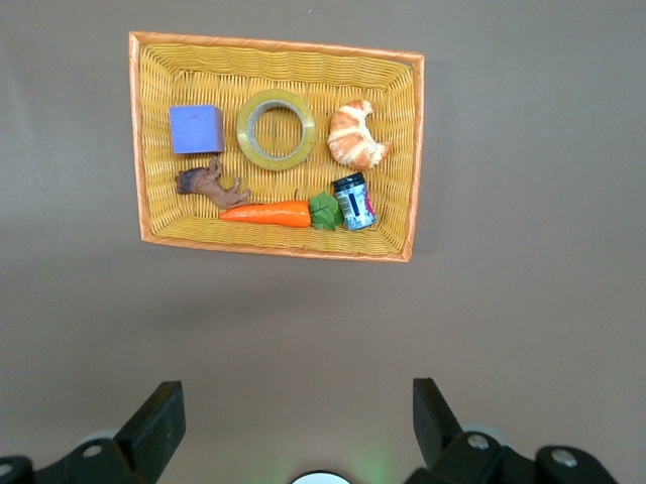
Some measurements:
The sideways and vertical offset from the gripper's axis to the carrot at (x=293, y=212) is 3.3 centimetres left and 5.7 centimetres up.
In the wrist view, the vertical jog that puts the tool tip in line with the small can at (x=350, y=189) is 9.1 centimetres up.
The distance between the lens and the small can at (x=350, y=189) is 56.4 centimetres.
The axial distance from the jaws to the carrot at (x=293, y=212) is 43.0 centimetres.
